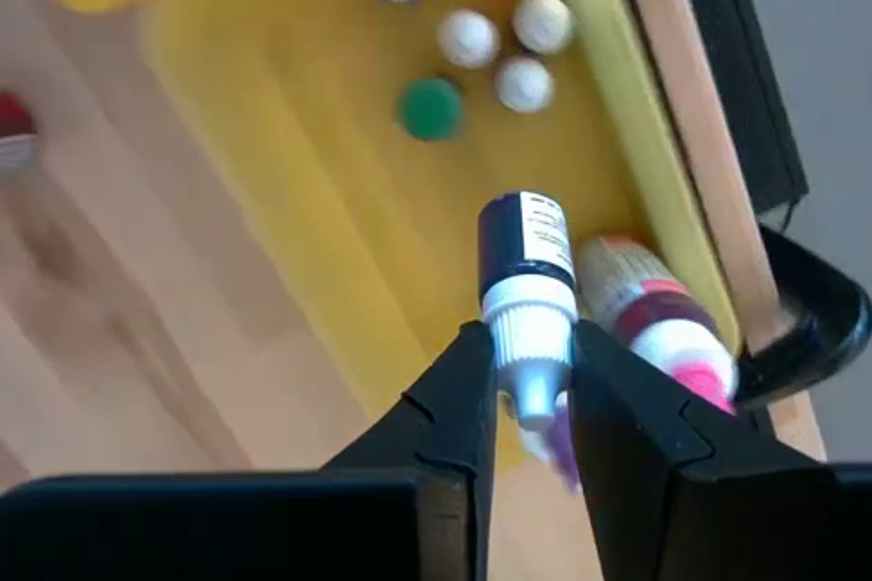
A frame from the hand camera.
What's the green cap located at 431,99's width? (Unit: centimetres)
About 1.8 cm, judging by the image.
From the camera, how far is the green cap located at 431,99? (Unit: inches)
Estimated at 6.6 in.
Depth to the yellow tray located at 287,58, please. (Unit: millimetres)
The depth is 224 mm.
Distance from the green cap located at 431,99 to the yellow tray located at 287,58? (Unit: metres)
approx 0.088 m
